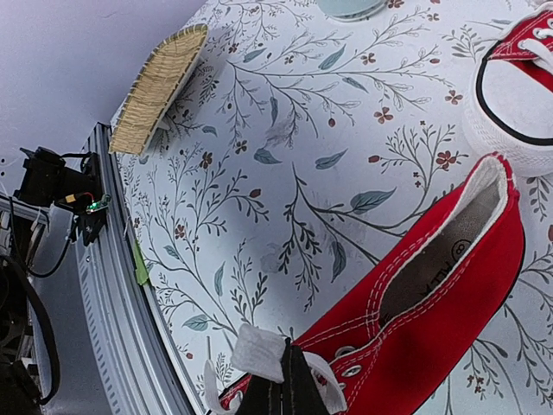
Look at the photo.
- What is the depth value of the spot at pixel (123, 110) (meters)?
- Roughly 0.404 meters.
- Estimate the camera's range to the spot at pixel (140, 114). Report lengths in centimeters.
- About 39.3 centimeters.
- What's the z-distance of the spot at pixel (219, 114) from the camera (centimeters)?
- I'd say 30.6 centimeters.
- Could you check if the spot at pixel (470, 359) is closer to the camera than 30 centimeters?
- yes
